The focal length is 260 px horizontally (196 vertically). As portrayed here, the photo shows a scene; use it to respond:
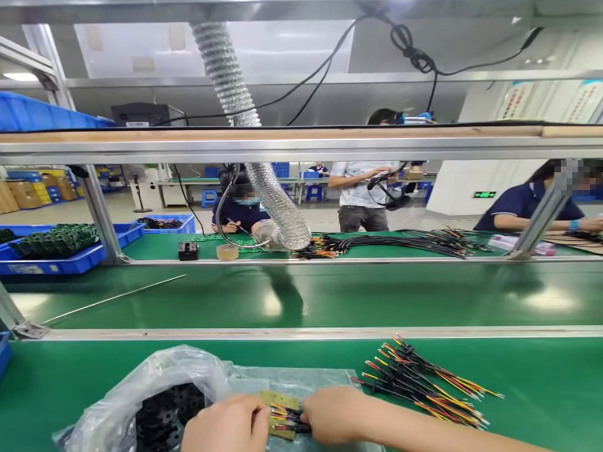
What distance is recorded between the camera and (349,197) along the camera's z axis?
1953mm

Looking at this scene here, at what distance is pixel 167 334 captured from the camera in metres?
0.49

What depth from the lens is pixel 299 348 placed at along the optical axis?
0.50 metres

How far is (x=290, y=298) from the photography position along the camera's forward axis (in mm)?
797

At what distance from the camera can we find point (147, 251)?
112.9 cm

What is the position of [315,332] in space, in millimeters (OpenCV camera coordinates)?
(32, 317, 559)

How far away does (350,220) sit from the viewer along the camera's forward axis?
6.495 ft

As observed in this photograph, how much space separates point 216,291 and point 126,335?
285mm

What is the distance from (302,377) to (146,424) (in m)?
0.25

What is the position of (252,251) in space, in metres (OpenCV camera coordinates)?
(-0.203, 0.142, 1.024)

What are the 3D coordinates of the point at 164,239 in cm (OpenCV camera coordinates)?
(-71.6, 9.3, 124.7)

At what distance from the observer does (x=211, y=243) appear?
1.20m

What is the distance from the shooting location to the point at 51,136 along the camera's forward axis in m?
0.34

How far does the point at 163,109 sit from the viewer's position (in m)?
0.55
